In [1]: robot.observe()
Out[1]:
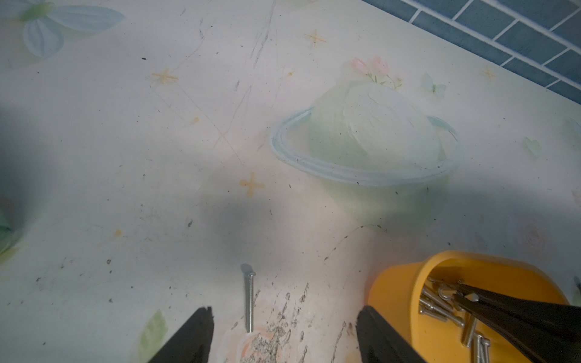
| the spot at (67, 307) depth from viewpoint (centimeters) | 14.0 |
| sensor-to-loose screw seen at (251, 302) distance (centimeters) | 16.7 |
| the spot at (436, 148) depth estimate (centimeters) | 27.4 |
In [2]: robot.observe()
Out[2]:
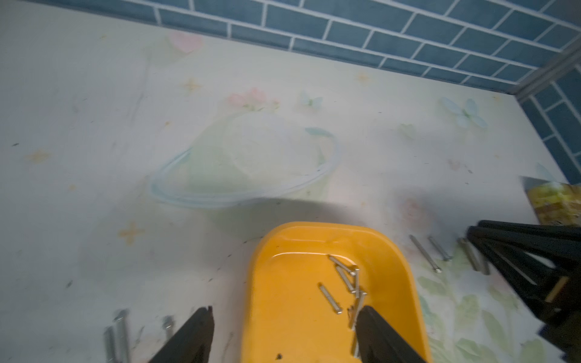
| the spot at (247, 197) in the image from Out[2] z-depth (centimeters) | 26.2 |
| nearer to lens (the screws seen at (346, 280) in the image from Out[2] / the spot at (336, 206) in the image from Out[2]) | screws seen at (346, 280) in the image from Out[2] |
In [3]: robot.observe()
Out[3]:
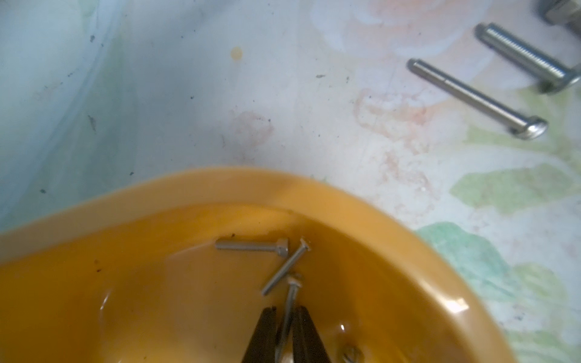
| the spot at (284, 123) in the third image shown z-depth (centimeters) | 9.4 |
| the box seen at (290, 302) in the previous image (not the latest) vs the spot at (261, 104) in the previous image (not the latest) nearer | box seen at (290, 302) in the previous image (not the latest) |
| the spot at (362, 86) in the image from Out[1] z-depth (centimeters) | 27.2 |
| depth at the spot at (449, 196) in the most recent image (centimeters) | 8.8 |
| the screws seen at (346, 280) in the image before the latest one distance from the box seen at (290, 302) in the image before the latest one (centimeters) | 7.3 |
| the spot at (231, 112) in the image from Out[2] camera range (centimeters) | 30.8 |
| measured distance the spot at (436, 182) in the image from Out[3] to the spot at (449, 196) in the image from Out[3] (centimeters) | 0.8 |
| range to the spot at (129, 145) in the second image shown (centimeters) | 25.3 |
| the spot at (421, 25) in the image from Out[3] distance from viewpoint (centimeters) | 8.7 |
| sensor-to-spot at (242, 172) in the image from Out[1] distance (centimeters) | 19.7 |
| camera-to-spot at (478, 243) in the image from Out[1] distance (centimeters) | 24.8 |
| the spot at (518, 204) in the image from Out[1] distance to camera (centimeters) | 28.6 |
